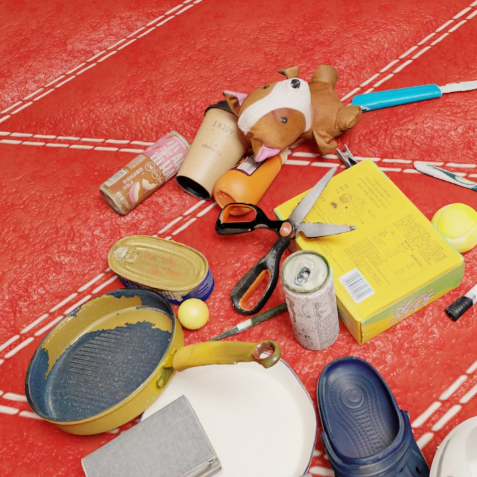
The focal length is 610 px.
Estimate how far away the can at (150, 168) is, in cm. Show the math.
Edges: (108, 204), (186, 141)
Actual span ≈ 15.4 cm
Span in pixels = √((186 − 108)² + (204 − 141)²) = 100 px
Depth = focal length × actual span ÷ span in pixels = 610 × 15.4 ÷ 100 = 93.9 cm
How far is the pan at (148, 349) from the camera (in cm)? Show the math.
Edges: (57, 426), (274, 340)
Actual span ≈ 26.5 cm
Span in pixels = √((274 − 57)² + (426 − 340)²) = 233 px
Depth = focal length × actual span ÷ span in pixels = 610 × 26.5 ÷ 233 = 69.4 cm
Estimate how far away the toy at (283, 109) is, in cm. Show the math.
Edges: (230, 108), (361, 109)
Actual span ≈ 19.1 cm
Span in pixels = √((361 − 230)² + (109 − 108)²) = 131 px
Depth = focal length × actual span ÷ span in pixels = 610 × 19.1 ÷ 131 = 88.9 cm
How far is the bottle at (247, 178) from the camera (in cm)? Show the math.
Edges: (217, 203), (290, 151)
Actual span ≈ 13.3 cm
Span in pixels = √((290 − 217)² + (203 − 151)²) = 90 px
Depth = focal length × actual span ÷ span in pixels = 610 × 13.3 ÷ 90 = 90.1 cm
